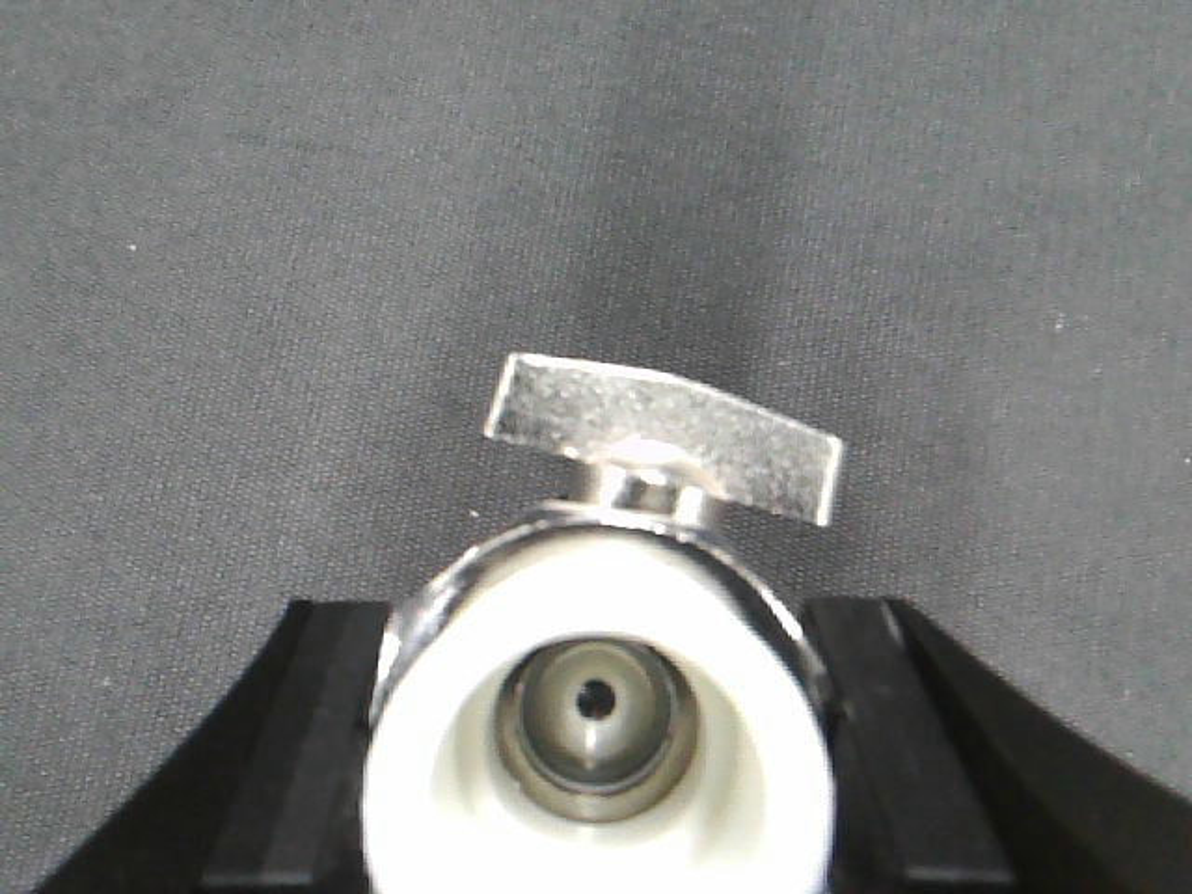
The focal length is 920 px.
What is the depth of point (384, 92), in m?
0.28
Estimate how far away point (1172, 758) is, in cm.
24.1
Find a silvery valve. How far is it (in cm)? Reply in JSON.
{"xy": [593, 703], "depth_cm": 11.8}
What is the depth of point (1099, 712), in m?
0.24
